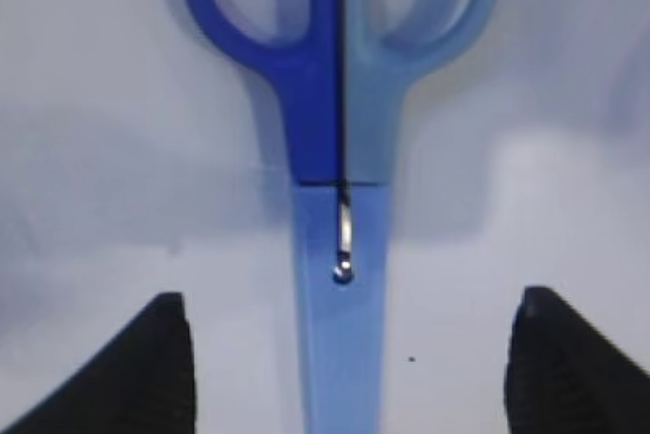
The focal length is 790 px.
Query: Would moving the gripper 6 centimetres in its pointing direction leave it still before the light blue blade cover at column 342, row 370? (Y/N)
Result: N.
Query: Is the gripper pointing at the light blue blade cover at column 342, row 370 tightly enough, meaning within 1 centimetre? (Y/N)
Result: N.
